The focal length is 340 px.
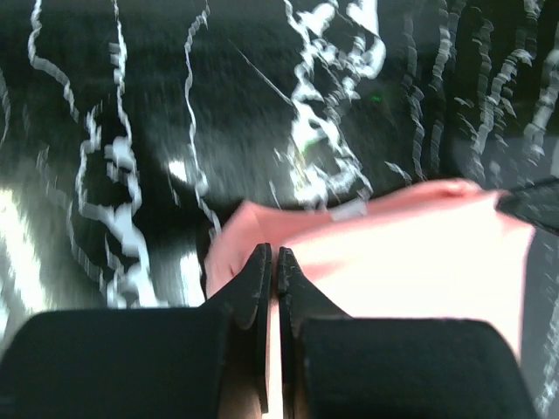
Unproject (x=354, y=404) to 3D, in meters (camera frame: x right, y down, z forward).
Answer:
(0.006, 0.017, 0.029)

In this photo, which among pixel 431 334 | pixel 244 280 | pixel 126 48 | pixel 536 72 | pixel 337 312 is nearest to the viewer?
pixel 431 334

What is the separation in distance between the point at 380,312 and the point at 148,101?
0.174 meters

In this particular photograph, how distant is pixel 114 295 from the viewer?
0.153m

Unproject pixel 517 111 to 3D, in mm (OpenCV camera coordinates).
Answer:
(180, -77, 256)

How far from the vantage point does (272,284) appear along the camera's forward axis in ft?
0.349

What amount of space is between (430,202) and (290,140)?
3.95 inches

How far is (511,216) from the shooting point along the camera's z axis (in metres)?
0.240

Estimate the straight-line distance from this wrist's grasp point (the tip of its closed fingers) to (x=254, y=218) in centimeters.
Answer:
3.0

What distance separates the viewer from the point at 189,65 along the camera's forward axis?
142 mm

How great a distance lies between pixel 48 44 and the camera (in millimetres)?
119

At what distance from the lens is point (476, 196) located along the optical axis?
22.7cm

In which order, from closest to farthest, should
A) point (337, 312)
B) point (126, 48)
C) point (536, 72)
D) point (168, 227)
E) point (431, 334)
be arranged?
point (431, 334), point (337, 312), point (126, 48), point (168, 227), point (536, 72)

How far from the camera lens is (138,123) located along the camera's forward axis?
0.139 m

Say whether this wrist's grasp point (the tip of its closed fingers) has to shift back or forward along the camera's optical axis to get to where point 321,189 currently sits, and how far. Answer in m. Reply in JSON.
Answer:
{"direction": "forward", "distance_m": 0.041}

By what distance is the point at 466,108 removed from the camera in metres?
0.229

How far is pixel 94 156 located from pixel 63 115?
18 mm

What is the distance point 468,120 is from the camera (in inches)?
9.17

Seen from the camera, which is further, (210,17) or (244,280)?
(210,17)

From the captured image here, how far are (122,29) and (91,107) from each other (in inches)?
1.27

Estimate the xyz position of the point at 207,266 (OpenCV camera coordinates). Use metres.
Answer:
(-0.037, 0.027, 0.170)

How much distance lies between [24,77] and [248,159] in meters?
0.091

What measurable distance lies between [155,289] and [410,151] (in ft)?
0.556

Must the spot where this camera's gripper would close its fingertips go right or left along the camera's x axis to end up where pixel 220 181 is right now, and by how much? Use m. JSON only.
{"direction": "left", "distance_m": 0.027}

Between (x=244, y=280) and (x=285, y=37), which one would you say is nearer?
(x=244, y=280)

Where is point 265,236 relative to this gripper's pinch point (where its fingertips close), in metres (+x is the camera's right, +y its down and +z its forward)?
(-0.006, -0.008, 0.018)
